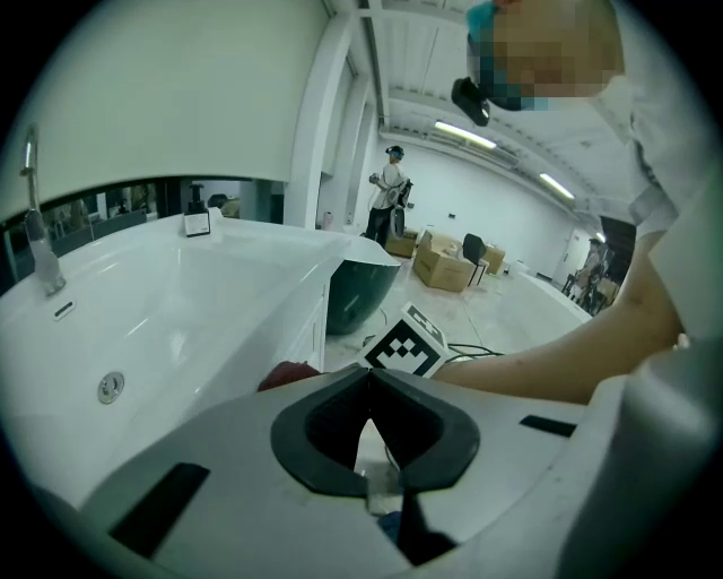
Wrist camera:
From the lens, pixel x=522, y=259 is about 425 centimeters away.
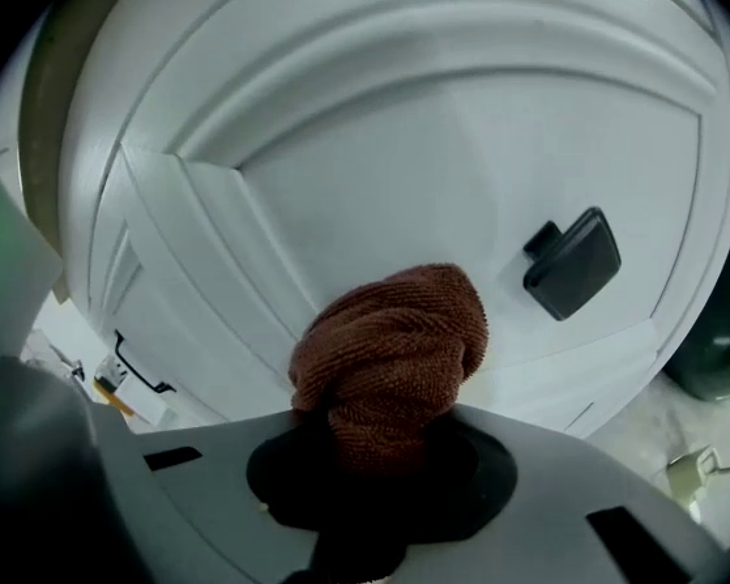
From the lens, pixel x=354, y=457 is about 7 centimeters away.
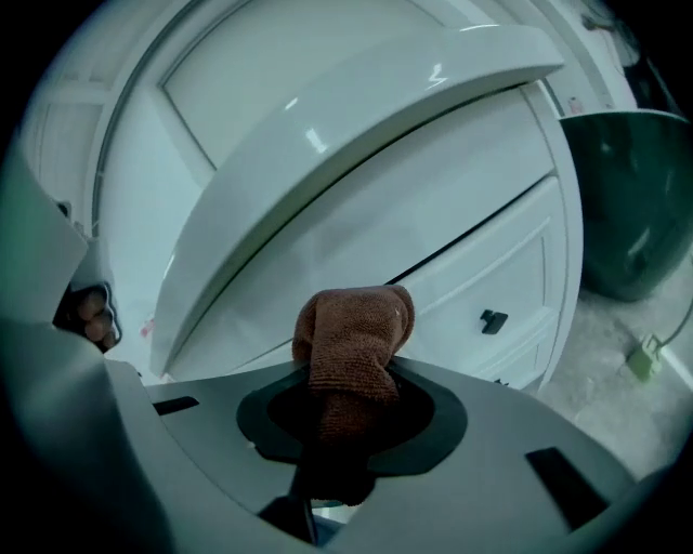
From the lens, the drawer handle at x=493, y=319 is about 16 centimeters away.
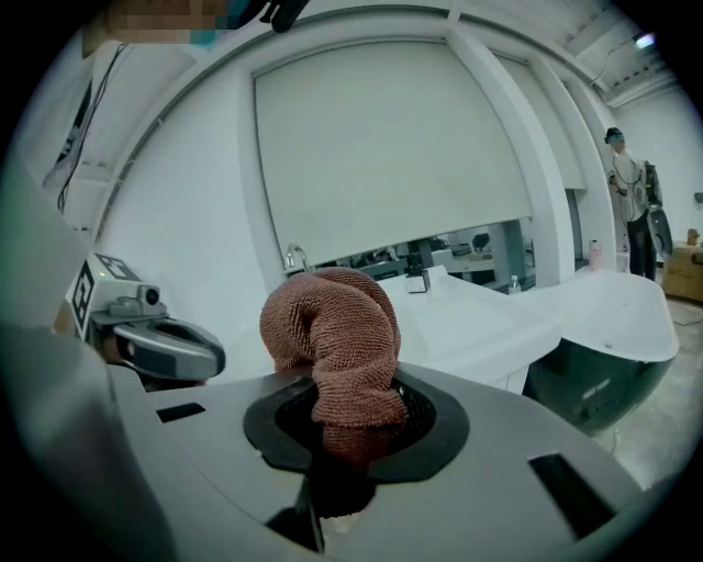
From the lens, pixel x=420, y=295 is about 52 centimeters away.
